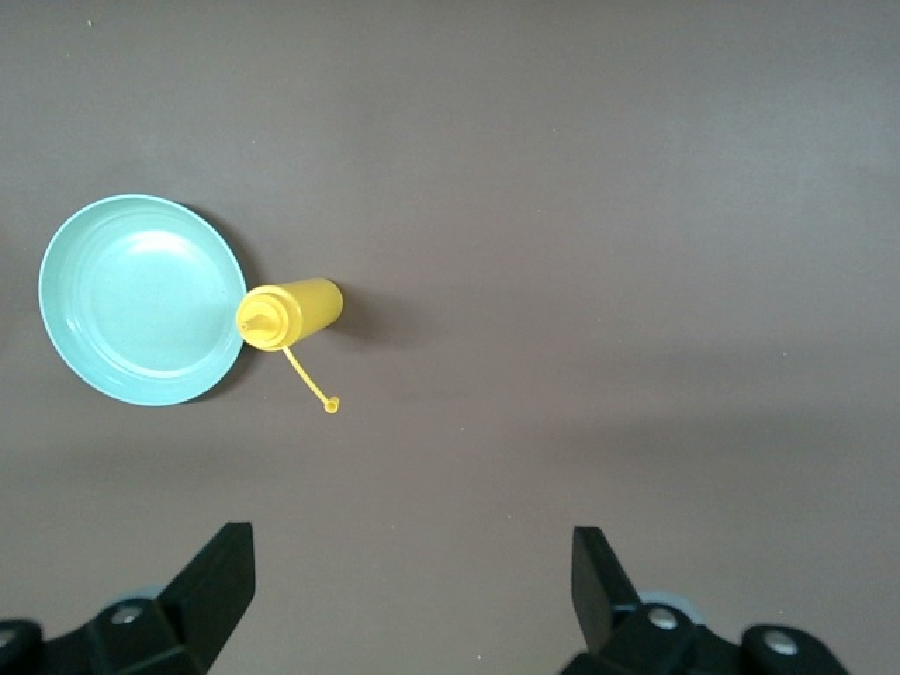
in my own camera frame should I move up or down so I'm pointing straight at the yellow squeeze bottle
up
Estimate the left/right move needed to align the gripper with the yellow squeeze bottle. [cm] Number only. Use signs: + is right.
-10.9
Teleop check — nudging the hand 42 centimetres forward, would it still be short of the yellow squeeze bottle? Return a boolean.
False
